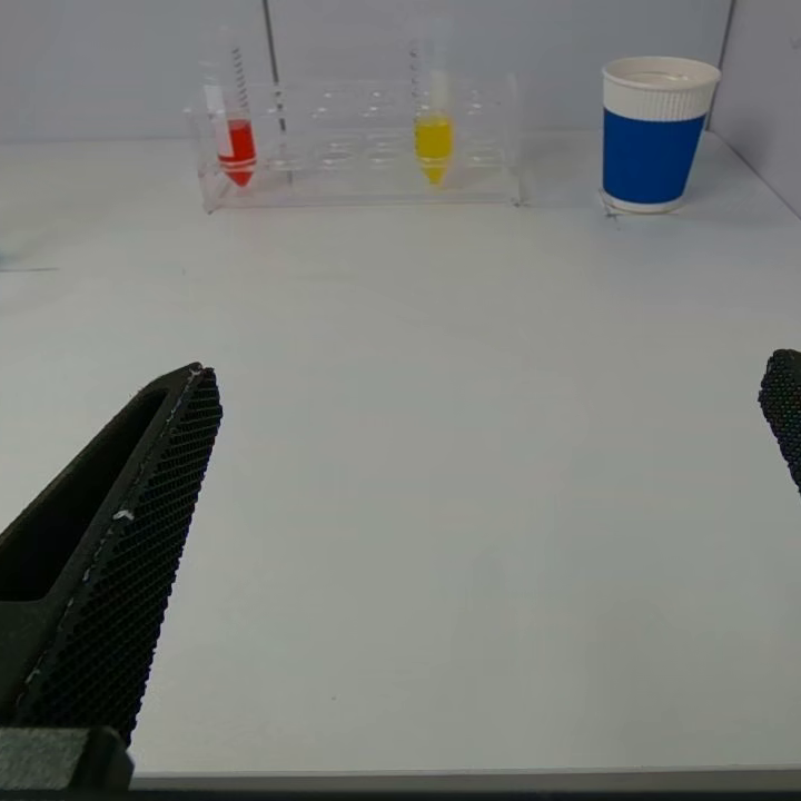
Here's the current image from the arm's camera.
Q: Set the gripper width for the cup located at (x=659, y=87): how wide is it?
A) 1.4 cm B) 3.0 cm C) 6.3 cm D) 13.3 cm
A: C)
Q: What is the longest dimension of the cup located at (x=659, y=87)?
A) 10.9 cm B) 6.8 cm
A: A)
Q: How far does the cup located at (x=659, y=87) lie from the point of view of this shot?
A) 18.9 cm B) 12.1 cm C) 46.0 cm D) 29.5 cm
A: C)
